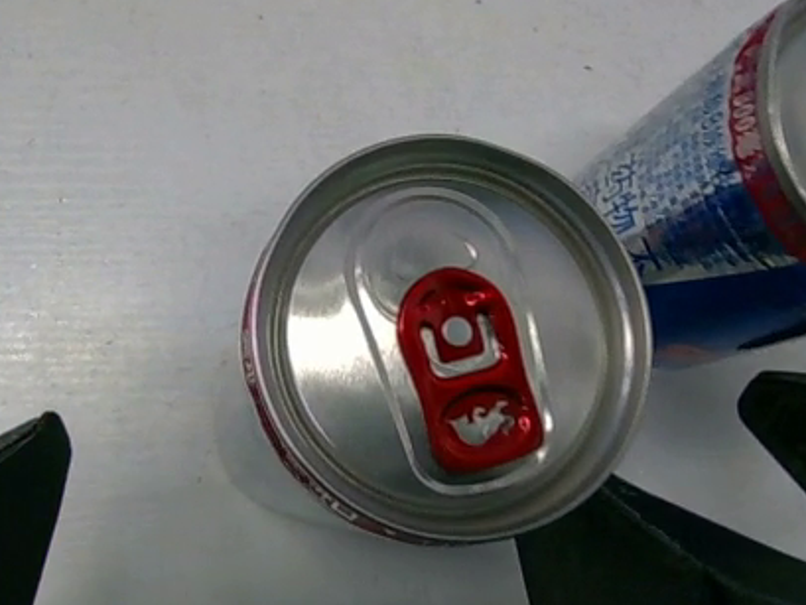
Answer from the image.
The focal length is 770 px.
Q1. How wide should I open the fingers to get around the can @ 446,324? Reply in plain English.
A1. 5.1 cm wide.

